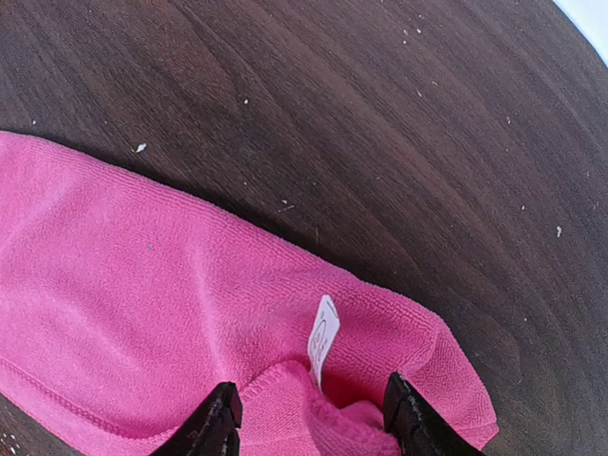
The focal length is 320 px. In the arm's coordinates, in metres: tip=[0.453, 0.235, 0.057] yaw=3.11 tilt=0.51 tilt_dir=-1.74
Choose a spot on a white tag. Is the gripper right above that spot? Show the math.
White tag: pixel (326, 327)
Where the gripper would land: (309, 372)
Offset right in the picture ≈ 0.006 m
Offset up in the picture ≈ 0.019 m
Picture right, in the arm's axes = (cos(yaw), sin(yaw)) = (cos(3.11), sin(3.11)) = (-1.000, 0.032)
Picture up, in the arm's axes = (-sin(yaw), cos(yaw)) = (-0.032, -1.000)
Move = offset right × picture right + offset up × picture up = 0.006 × (-1.000, 0.032) + 0.019 × (-0.032, -1.000) = (-0.007, -0.019) m
Target = tip + move = (0.453, 0.235) + (-0.007, -0.019) = (0.446, 0.216) m
Length of the move = √((-0.007)² + (-0.019)²) = 0.02025 m
Lined up (within 0.02 m)? 0.02025 ≥ 0.02, so no
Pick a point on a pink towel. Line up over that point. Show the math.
Pink towel: pixel (144, 298)
Where the gripper would land: (309, 372)
Offset right in the picture ≈ -0.071 m
Offset up in the picture ≈ 0.027 m
Picture right, in the arm's axes = (cos(yaw), sin(yaw)) = (cos(3.11), sin(3.11)) = (-1.000, 0.032)
Picture up, in the arm's axes = (-sin(yaw), cos(yaw)) = (-0.032, -1.000)
Move = offset right × picture right + offset up × picture up = -0.071 × (-1.000, 0.032) + 0.027 × (-0.032, -1.000) = (0.070, -0.029) m
Target = tip + move = (0.453, 0.235) + (0.070, -0.029) = (0.523, 0.206) m
Length of the move = √(0.070² + (-0.029)²) = 0.076 m
Lined up already (within 0.02 m)? 0.076 ≥ 0.02, so no
